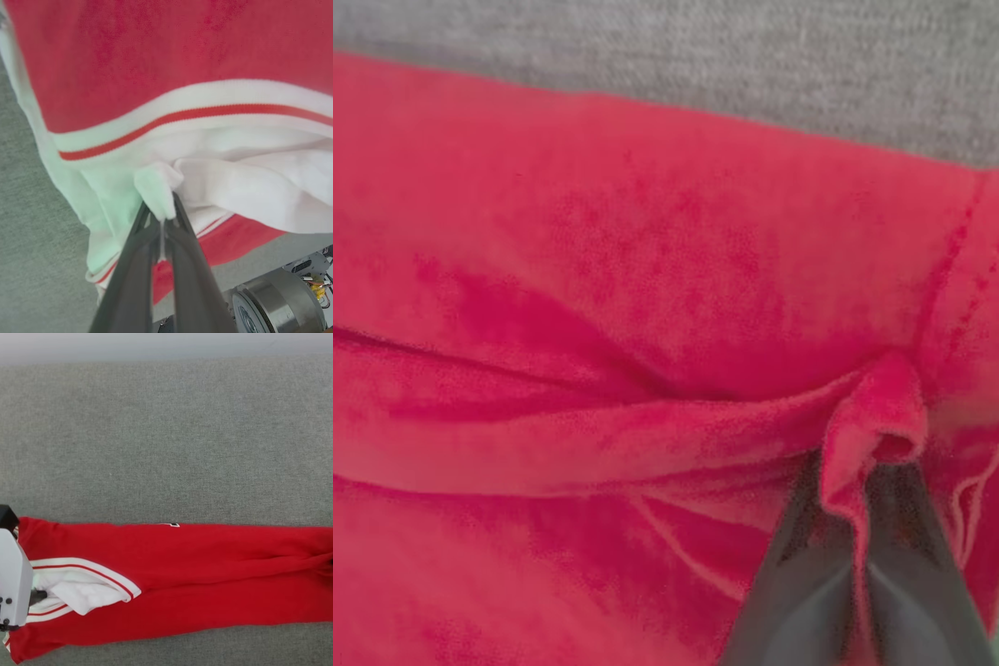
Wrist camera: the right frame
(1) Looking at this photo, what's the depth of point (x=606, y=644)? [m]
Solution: 0.114
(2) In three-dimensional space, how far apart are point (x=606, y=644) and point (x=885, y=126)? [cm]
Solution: 8.9
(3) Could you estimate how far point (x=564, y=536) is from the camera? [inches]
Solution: 4.6
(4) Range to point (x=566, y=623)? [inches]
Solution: 4.6
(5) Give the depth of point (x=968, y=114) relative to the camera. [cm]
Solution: 9.3
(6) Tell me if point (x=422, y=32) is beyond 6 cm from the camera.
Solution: yes
